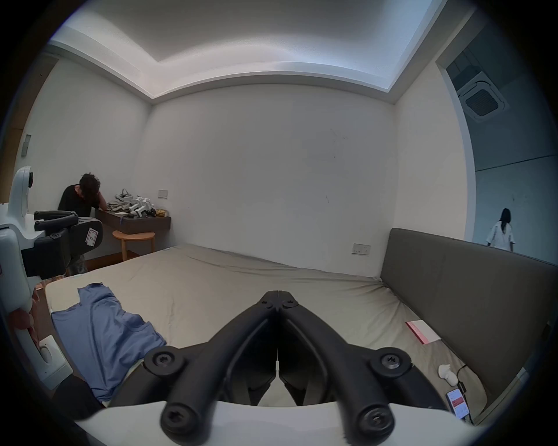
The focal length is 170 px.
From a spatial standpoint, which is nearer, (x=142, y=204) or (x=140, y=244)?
(x=142, y=204)

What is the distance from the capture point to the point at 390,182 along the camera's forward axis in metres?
1.308

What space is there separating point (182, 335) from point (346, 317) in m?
0.781

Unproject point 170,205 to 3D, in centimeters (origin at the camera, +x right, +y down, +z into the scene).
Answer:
(-125.1, -20.9, 162.6)

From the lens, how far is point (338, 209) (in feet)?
4.587

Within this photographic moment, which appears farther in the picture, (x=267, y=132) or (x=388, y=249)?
(x=267, y=132)

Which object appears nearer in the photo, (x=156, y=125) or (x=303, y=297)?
(x=303, y=297)

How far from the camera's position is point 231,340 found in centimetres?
5.7

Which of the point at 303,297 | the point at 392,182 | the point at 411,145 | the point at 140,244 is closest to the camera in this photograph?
the point at 303,297

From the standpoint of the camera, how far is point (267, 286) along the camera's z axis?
101.9cm

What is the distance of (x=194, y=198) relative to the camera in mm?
1575

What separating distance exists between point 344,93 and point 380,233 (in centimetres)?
149.7

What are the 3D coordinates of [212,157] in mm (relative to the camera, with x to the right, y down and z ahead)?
(-685, -676, 1521)

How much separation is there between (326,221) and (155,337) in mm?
1412

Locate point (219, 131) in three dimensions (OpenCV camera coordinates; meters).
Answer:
(-0.630, -0.971, 1.496)

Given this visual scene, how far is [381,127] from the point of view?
128.0cm

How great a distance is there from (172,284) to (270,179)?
1.152 m

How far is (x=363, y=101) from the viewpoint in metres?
1.284

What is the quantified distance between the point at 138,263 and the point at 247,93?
1.928 metres

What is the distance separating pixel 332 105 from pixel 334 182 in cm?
82.8

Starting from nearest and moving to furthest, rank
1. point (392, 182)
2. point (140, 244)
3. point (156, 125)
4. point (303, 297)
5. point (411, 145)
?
1. point (303, 297)
2. point (411, 145)
3. point (392, 182)
4. point (140, 244)
5. point (156, 125)

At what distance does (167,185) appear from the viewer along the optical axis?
5.306ft

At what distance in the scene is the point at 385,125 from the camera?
4.169 feet
